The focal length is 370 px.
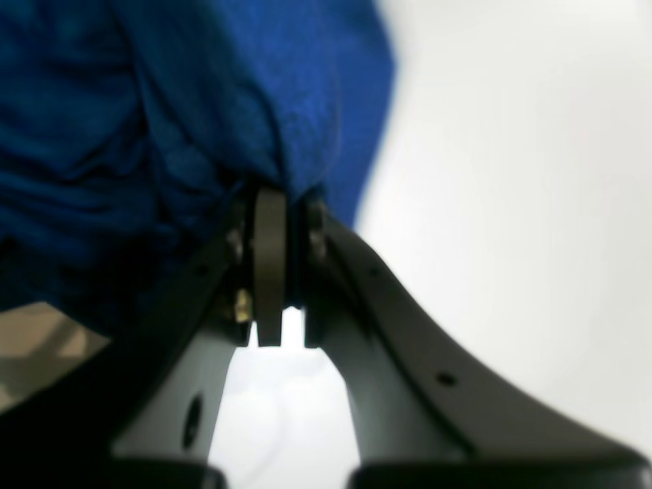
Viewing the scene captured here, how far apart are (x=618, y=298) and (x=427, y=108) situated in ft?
0.597

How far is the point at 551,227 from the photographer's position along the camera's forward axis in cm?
25.5

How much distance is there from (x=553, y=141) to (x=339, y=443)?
9.09 inches

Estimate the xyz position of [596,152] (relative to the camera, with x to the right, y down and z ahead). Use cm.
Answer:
(17.5, -6.0, 26.3)

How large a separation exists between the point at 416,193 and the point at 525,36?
12.2cm

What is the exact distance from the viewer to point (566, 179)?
25.7 cm

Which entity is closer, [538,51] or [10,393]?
[10,393]

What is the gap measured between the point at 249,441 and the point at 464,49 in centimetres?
26.5

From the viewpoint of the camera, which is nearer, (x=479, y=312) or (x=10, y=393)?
(x=10, y=393)

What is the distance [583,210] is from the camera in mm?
260

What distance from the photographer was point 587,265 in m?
0.262

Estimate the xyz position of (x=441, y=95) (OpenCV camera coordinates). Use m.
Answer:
(0.068, -0.090, 0.234)

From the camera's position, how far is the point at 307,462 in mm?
216

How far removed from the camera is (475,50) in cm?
23.8

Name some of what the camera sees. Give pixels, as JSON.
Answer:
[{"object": "blue cloth", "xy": [87, 135]}]

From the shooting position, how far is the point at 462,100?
0.237 meters

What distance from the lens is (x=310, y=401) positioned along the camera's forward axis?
21.6 centimetres

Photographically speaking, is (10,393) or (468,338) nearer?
(10,393)
